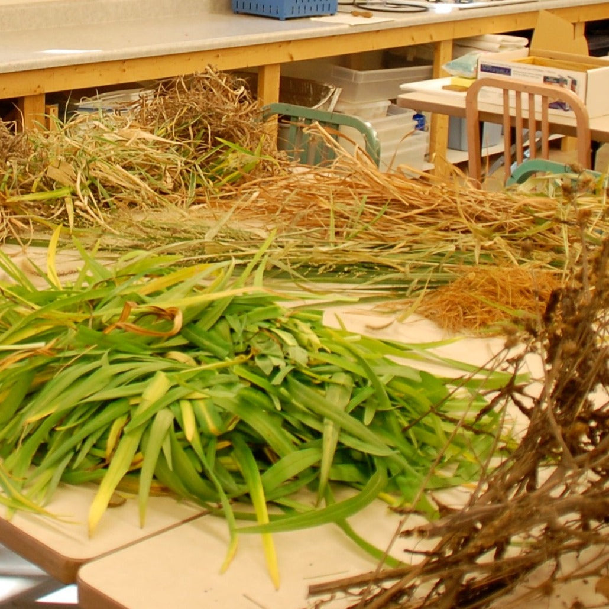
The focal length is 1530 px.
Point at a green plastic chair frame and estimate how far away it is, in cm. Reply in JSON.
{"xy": [313, 143], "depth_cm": 440.6}
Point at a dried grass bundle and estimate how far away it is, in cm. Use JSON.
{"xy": [489, 299], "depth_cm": 354.9}
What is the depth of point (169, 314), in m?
3.182
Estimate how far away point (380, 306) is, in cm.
357.9
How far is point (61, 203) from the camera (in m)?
3.927
